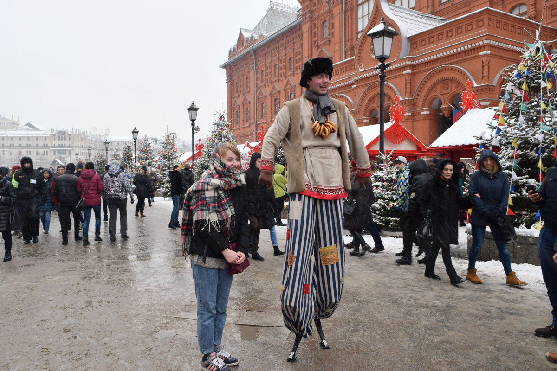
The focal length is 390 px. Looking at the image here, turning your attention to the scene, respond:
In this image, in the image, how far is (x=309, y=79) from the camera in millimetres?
3275

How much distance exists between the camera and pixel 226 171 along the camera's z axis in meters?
2.97

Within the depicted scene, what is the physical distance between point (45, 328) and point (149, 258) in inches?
133

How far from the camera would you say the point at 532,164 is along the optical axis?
6926 millimetres

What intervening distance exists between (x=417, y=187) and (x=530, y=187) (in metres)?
2.15

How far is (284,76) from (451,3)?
1597 cm

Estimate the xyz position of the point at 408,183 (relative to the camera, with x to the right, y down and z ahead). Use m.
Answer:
(2.60, -0.03, 7.79)

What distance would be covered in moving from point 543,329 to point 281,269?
365 cm

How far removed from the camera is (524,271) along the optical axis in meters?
6.02

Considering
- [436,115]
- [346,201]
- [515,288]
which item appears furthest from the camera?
[436,115]

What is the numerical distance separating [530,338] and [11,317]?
210 inches

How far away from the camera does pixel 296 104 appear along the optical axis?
126 inches

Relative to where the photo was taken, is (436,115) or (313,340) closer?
(313,340)

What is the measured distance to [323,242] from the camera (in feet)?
10.5

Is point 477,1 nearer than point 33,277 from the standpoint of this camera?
No

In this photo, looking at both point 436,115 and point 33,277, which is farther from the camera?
point 436,115

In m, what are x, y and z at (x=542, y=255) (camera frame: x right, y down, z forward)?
(2.53, 0.68, 3.75)

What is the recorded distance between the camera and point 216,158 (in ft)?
9.78

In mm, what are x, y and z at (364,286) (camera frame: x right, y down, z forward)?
(1189, 1401, 5395)

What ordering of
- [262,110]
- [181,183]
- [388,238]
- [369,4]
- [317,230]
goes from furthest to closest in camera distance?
[262,110]
[369,4]
[181,183]
[388,238]
[317,230]

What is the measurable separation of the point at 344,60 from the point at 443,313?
20.6 meters

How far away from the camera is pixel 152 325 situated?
4.00 metres

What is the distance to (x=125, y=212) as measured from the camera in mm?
9523
